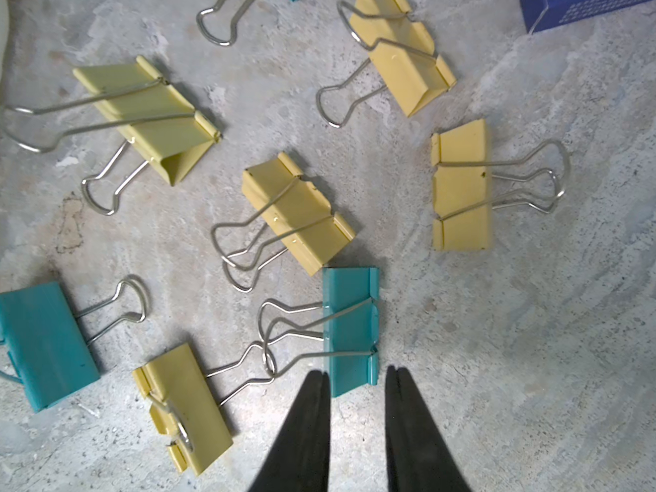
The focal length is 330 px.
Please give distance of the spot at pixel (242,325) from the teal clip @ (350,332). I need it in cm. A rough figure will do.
about 5 centimeters
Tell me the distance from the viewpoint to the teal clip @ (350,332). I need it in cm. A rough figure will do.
about 15 centimeters
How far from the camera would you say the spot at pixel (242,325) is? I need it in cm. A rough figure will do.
about 16 centimeters
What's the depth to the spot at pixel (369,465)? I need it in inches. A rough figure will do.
about 6 inches
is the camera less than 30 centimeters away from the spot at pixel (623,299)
yes
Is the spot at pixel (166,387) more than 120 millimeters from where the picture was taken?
yes
